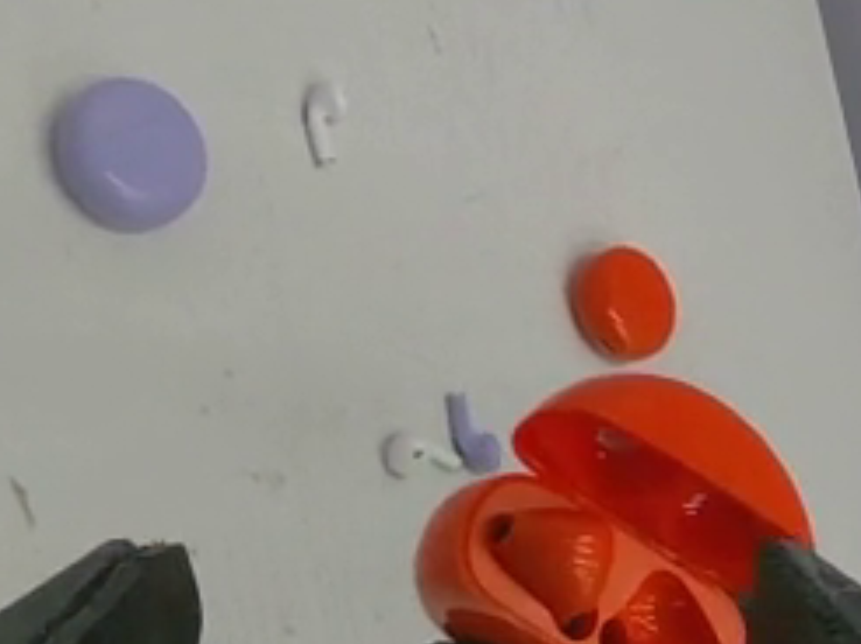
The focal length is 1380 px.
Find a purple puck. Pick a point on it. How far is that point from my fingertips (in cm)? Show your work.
Where the fingertips would meet: at (460, 575), depth ~ 14.9 cm
Purple puck: at (127, 141), depth ~ 43.6 cm
Ahead = object depth - fingertip depth = 43.6 - 14.9 = 28.7 cm
Right of the fingertips ~ -10.6 cm
Down from the fingertips ~ -10.3 cm
Straight-line distance = sqrt(ahead**2 + right**2 + down**2) = sqrt(28.7**2 + (-10.6)**2 + (-10.3)**2) = 32.3 cm
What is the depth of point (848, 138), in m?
0.777
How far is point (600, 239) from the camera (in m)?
0.596
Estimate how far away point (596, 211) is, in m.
0.599
